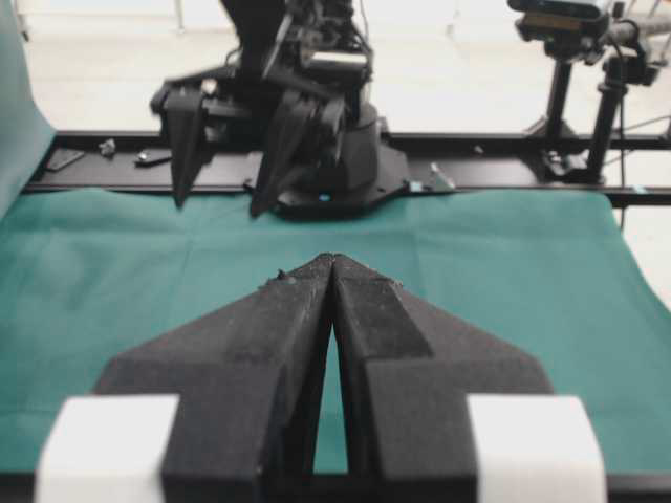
For the log: distance between the surface at (20, 134) and the surface at (368, 385)? Answer: Best guess: 69.6 cm.
Is the separation between the surface at (646, 191) and the camera under 200 cm? True or false? Answer: true
Check whether the distance from the camera to the surface at (368, 385) is below 8 cm. True or false? Answer: true
At what distance from the camera does the surface at (653, 141) appear? Answer: 86.0 cm.
Need depth of the surface at (574, 202) from the camera. Answer: It's roughly 67.2 cm from the lens.
how much deeper in the frame is the surface at (20, 134) than the surface at (129, 377) Answer: My estimate is 61.0 cm.
Need depth of the surface at (451, 235) from the camera. Answer: About 62.5 cm.
